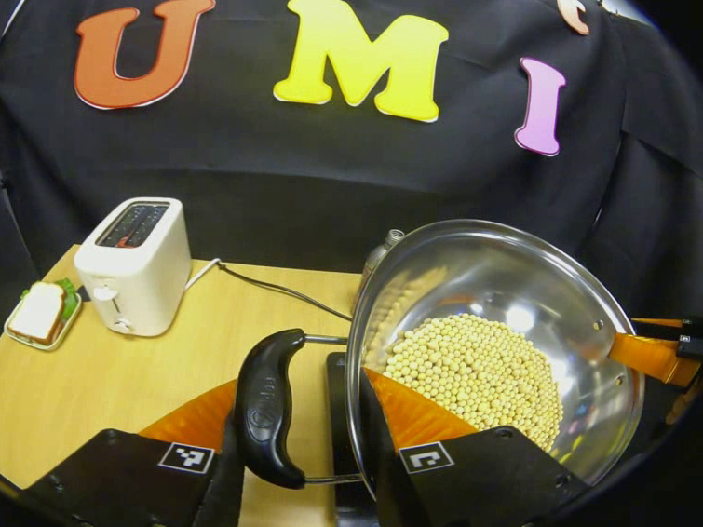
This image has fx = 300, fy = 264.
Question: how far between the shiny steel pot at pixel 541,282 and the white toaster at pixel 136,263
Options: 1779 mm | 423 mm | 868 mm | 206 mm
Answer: 423 mm

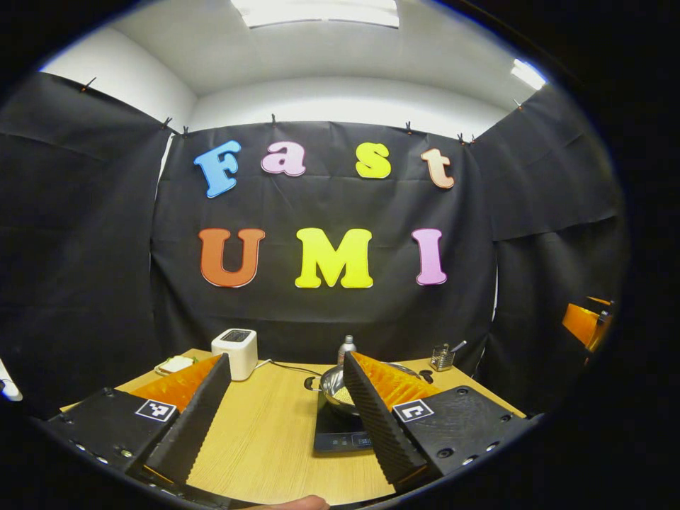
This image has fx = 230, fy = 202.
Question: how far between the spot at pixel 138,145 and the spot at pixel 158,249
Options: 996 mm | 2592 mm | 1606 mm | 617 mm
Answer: 617 mm

